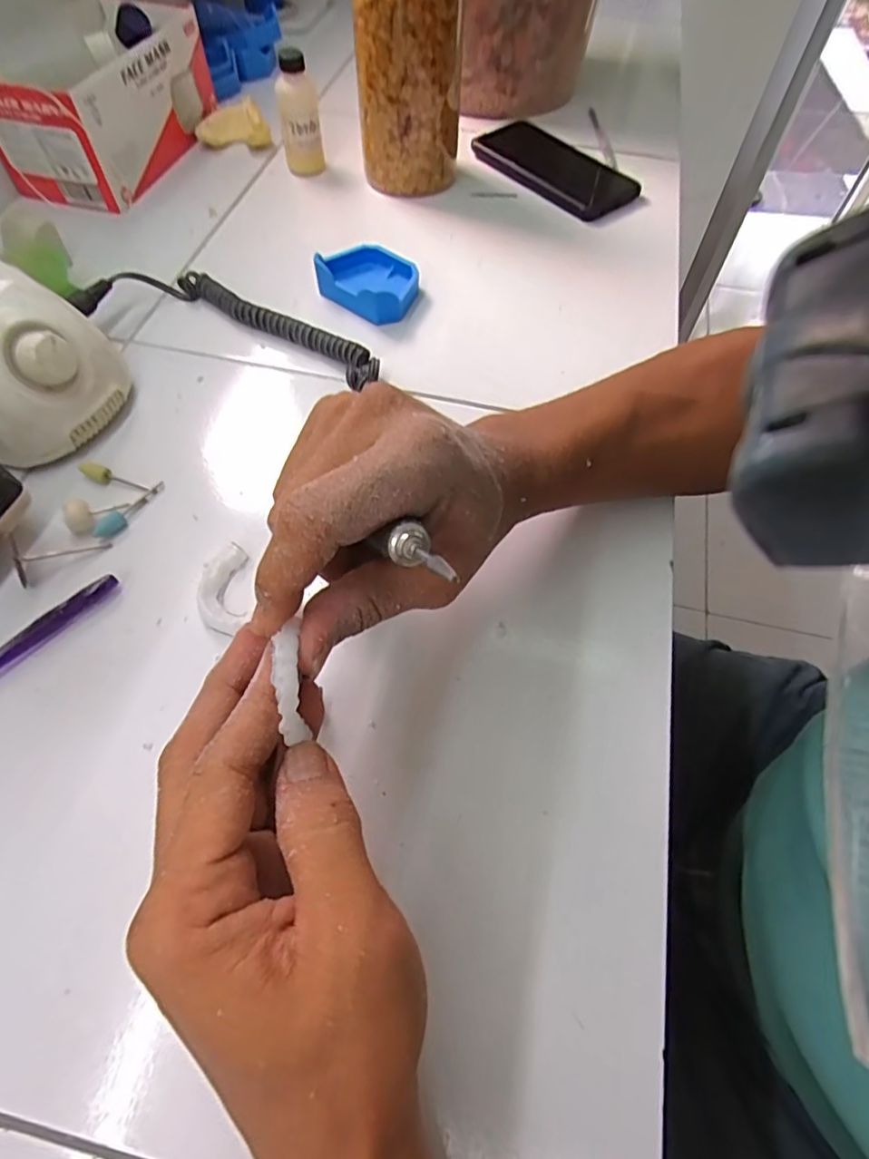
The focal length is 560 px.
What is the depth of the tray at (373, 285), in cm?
43.9
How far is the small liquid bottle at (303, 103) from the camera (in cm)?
50.4
